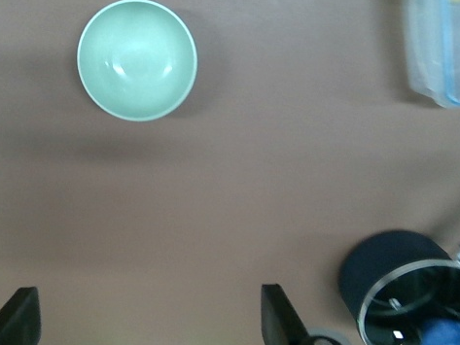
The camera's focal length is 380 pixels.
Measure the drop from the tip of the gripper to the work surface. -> I'd estimate 35 centimetres.
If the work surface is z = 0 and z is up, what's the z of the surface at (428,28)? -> Its height is 5 centimetres.
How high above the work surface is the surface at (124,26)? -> Its height is 3 centimetres.
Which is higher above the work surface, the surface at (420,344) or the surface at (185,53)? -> The surface at (420,344) is higher.
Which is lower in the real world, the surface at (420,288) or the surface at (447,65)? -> The surface at (420,288) is lower.
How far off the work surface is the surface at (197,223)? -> Its height is 0 centimetres.
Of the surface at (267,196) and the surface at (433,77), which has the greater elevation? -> It's the surface at (433,77).
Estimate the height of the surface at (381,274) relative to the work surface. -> It's 7 centimetres up.
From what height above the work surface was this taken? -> The camera is at 48 centimetres.
